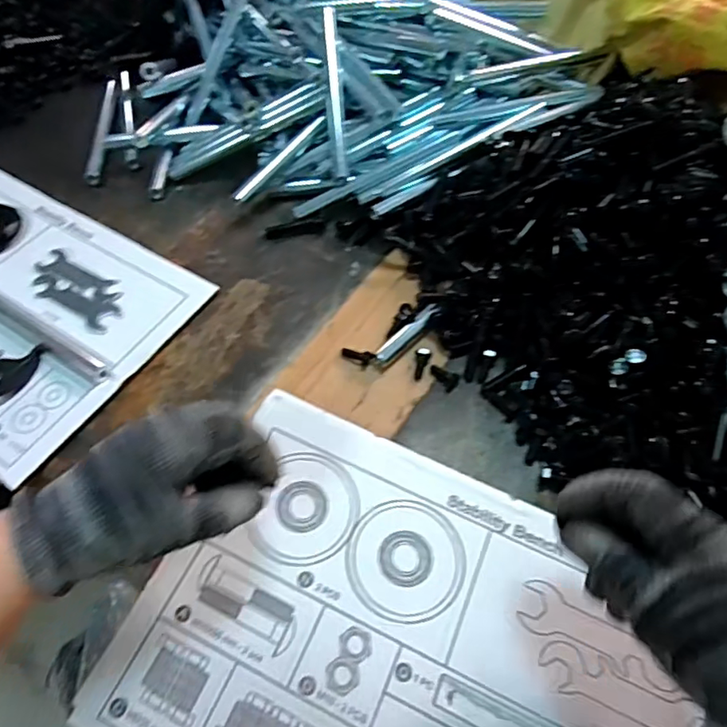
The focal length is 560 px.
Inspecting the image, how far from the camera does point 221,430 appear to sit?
0.891 ft

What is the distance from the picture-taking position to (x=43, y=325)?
470mm

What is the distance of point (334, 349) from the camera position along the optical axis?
471 millimetres

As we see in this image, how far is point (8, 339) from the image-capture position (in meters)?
0.46

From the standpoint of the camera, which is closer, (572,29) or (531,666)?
(531,666)

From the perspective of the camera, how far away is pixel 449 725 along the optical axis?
1.014ft

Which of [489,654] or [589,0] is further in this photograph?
[589,0]

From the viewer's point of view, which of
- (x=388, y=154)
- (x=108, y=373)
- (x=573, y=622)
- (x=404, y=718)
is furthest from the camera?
(x=388, y=154)

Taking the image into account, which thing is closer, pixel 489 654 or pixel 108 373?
pixel 489 654

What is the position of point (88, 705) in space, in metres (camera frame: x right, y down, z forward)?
(-0.150, 0.187, 0.302)

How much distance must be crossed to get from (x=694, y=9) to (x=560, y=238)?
0.23m

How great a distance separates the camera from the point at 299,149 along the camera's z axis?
1.834ft

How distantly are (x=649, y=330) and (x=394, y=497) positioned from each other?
0.726ft

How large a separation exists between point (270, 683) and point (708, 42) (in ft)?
1.94

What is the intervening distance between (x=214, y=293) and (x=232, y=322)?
3.6 centimetres

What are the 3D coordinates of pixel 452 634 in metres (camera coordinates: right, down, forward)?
(0.052, 0.160, 0.335)

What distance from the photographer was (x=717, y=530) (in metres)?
0.25

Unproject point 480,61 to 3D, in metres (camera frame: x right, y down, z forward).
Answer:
(0.118, -0.305, 0.569)

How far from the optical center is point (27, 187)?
1.903 feet

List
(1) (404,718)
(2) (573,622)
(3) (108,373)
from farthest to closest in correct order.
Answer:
1. (3) (108,373)
2. (2) (573,622)
3. (1) (404,718)

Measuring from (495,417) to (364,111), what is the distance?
0.34 metres

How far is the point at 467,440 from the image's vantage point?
431 mm

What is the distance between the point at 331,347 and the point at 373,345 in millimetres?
36
